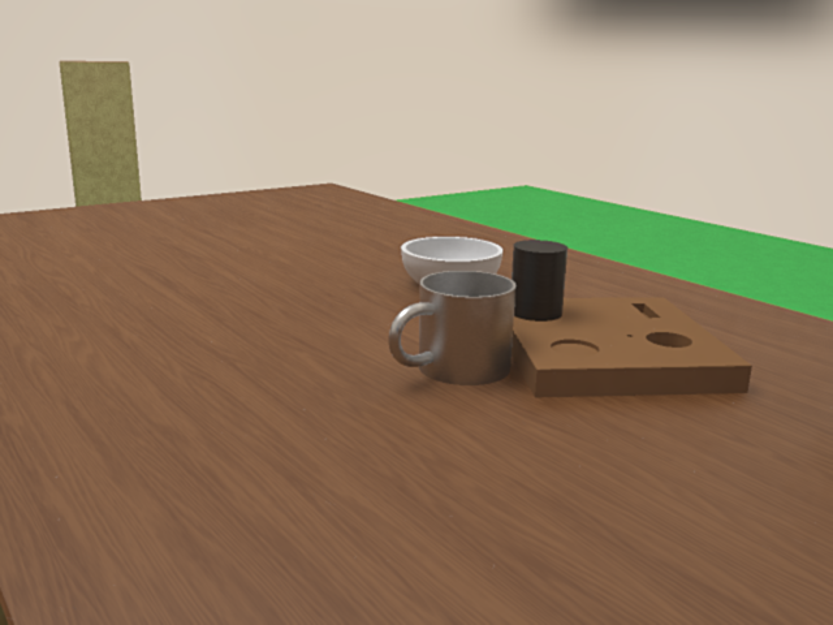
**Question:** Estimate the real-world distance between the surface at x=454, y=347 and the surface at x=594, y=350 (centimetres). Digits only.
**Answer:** 12.5

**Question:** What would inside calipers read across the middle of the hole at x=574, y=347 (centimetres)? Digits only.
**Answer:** 4.1

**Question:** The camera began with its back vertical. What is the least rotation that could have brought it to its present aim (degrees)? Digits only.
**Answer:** 18

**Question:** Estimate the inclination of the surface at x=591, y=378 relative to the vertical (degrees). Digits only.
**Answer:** 0

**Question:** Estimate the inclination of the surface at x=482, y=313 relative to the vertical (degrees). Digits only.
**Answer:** 0

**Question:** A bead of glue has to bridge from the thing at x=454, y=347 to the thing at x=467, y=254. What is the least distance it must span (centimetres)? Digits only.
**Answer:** 15.6

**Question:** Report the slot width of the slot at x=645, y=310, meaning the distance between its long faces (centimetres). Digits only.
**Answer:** 1.4

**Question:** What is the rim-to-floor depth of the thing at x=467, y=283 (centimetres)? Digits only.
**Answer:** 6.9

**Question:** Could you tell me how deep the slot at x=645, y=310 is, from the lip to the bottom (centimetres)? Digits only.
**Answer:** 1.0

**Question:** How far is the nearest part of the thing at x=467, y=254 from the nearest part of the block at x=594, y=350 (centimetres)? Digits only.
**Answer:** 7.8

